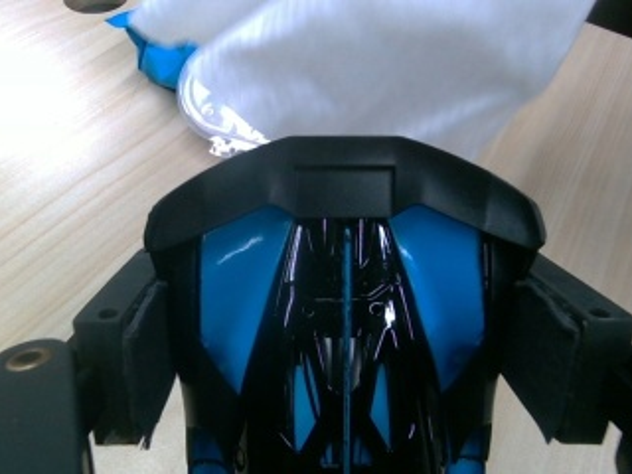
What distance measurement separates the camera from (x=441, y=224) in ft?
0.243

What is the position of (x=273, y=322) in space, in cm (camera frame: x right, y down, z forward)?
(-0.8, 1.5, 7.6)

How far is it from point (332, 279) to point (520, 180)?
236mm

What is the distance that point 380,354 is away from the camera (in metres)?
0.076

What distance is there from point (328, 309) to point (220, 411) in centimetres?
2.9

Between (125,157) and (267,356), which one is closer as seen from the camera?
(267,356)

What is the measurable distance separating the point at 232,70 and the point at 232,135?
3.8 cm

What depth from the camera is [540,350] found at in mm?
72

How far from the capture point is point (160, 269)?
7.9cm

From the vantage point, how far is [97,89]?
0.894ft

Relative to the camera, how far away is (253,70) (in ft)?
0.791

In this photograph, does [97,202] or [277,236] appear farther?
[97,202]

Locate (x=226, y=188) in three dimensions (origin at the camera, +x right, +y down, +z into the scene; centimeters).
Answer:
(-1.5, -0.8, 7.0)

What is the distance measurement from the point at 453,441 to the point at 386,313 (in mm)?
27

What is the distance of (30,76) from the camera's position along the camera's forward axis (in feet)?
0.896

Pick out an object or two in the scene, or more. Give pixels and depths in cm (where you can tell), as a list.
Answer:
- white wipe (384, 68)
- blue packet (153, 54): 26.1 cm

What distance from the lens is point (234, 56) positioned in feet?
0.793

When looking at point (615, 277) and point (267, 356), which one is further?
point (615, 277)
